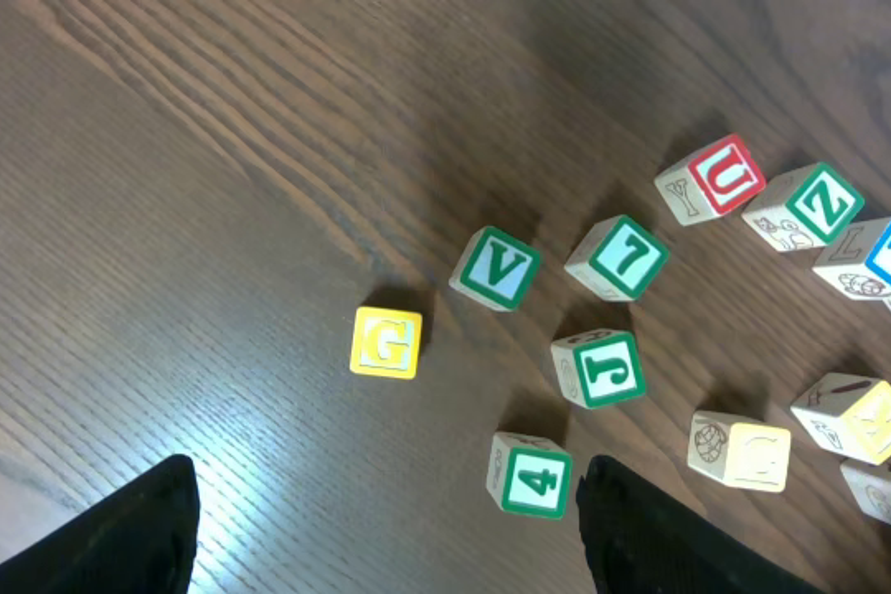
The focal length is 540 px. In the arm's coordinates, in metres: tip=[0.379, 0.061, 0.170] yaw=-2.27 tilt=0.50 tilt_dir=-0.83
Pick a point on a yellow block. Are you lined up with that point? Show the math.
Yellow block: at (386, 339)
Where the gripper would land: (359, 377)
Gap right in the picture ≈ 0.011 m
Gap up in the picture ≈ 0.021 m
Picture right, in the arm's axes = (cos(yaw), sin(yaw)) = (cos(-2.27), sin(-2.27)) = (-0.644, -0.765)
Picture up, in the arm's axes = (-sin(yaw), cos(yaw)) = (0.765, -0.644)
Move = gap right × picture right + gap up × picture up = 0.011 × (-0.644, -0.765) + 0.021 × (0.765, -0.644) = (0.009, -0.022) m
Target = tip + move = (0.379, 0.061) + (0.009, -0.022) = (0.388, 0.039) m
Distance to move = √(0.009² + (-0.022)²) = 0.024 m
Lined up (within 0.02 m)? 0.024 ≥ 0.02, so no
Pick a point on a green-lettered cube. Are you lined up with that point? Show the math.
Green-lettered cube: at (530, 467)
Where the gripper would land: (359, 377)
Gap right in the picture ≈ 0.078 m
Gap up in the picture ≈ -0.038 m
Picture right, in the arm's axes = (cos(yaw), sin(yaw)) = (cos(-2.27), sin(-2.27)) = (-0.644, -0.765)
Picture up, in the arm's axes = (-sin(yaw), cos(yaw)) = (0.765, -0.644)
Move = gap right × picture right + gap up × picture up = 0.078 × (-0.644, -0.765) + (-0.038) × (0.765, -0.644) = (-0.079, -0.035) m
Target = tip + move = (0.379, 0.061) + (-0.079, -0.035) = (0.300, 0.026) m
Distance to move = √((-0.079)² + (-0.035)²) = 0.086 m
Lined up (within 0.02 m)? 0.086 ≥ 0.02, so no
